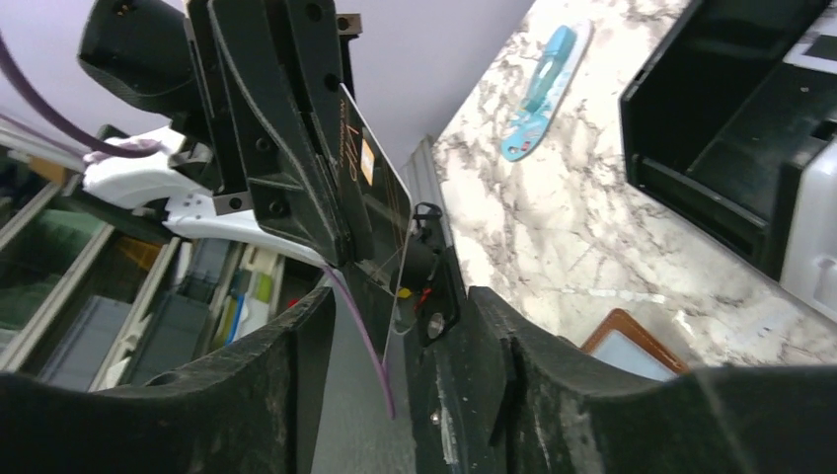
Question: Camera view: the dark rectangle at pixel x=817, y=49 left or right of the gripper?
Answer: Right

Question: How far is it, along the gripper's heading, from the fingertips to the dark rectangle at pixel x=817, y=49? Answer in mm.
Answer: 157mm

